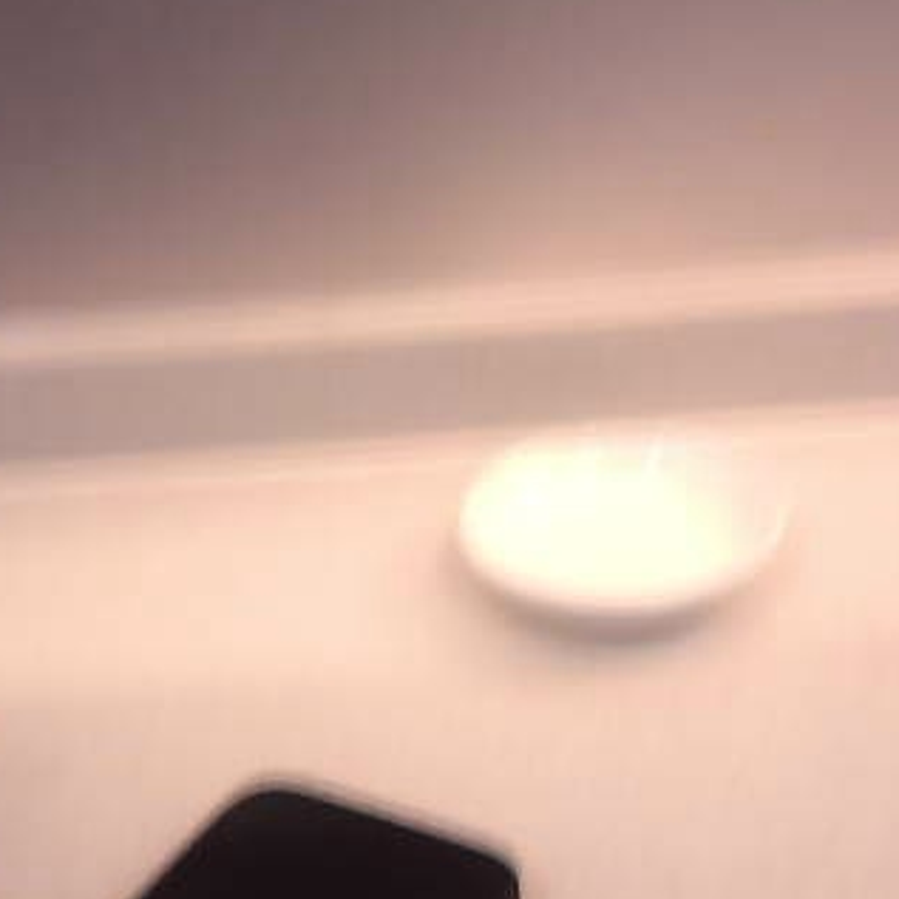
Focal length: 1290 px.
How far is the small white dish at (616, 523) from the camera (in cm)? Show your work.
True size ≈ 10.4 cm
Opposite edges: (455, 534), (781, 534)
Size in pixels = 781 − 455 = 326 px
Distance from the camera = focal length × true size / size in pixels = 1290 × 10.4 / 326 = 41.2 cm
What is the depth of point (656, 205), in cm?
47.0
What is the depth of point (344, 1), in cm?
42.8
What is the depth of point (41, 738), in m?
0.374
